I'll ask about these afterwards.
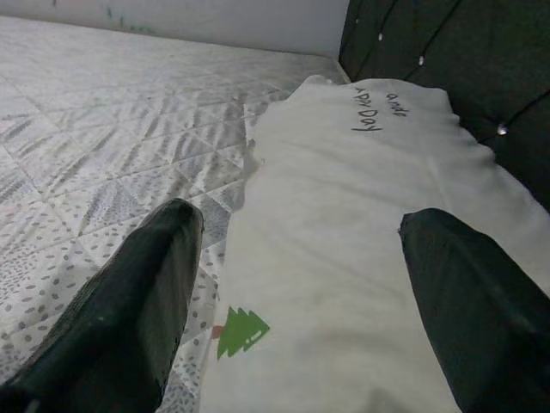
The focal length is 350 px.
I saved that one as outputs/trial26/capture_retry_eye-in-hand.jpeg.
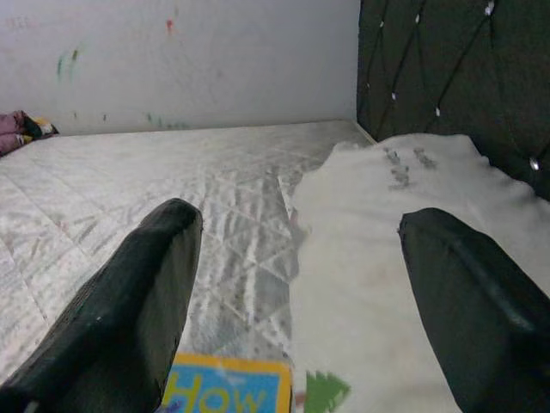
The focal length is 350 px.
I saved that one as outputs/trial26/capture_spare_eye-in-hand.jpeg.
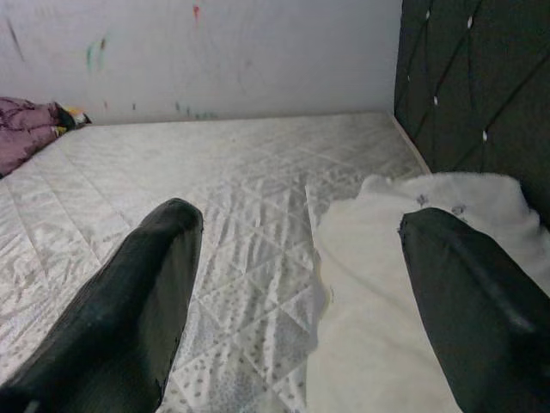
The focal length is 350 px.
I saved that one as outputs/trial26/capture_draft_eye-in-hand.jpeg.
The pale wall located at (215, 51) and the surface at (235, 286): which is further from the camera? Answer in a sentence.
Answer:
Between the pale wall located at (215, 51) and the surface at (235, 286), the greater distance from the camera belongs to the pale wall located at (215, 51).
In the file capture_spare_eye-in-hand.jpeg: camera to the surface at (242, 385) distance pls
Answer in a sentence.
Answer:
The surface at (242, 385) is at a depth of 0.389 metres.
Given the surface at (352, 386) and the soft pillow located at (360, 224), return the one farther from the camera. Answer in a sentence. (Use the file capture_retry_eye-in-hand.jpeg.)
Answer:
Checking the surface at (352, 386) against the soft pillow located at (360, 224), the farther from the camera turns out to be the soft pillow located at (360, 224).
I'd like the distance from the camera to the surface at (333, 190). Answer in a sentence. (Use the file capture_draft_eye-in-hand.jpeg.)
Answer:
By my estimate, the surface at (333, 190) is 0.875 metres from the camera.
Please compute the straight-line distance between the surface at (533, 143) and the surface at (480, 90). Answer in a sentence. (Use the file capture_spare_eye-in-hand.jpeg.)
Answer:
From the surface at (533, 143) to the surface at (480, 90) it is 0.148 metres.
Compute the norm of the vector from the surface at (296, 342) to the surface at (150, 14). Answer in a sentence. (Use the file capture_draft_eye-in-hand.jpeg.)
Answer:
The direct distance between the surface at (296, 342) and the surface at (150, 14) works out to 1.248 metres.
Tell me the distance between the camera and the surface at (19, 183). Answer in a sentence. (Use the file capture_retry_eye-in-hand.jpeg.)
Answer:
The distance between the lens and the surface at (19, 183) is 0.514 metres.
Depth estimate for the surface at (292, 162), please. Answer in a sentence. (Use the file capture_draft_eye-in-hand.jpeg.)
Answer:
The camera sees the surface at (292, 162) at a depth of 1.026 metres.
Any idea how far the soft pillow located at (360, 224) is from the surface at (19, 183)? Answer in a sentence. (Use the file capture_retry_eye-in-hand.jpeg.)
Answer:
The distance separating the soft pillow located at (360, 224) and the surface at (19, 183) is roughly 0.504 metres.
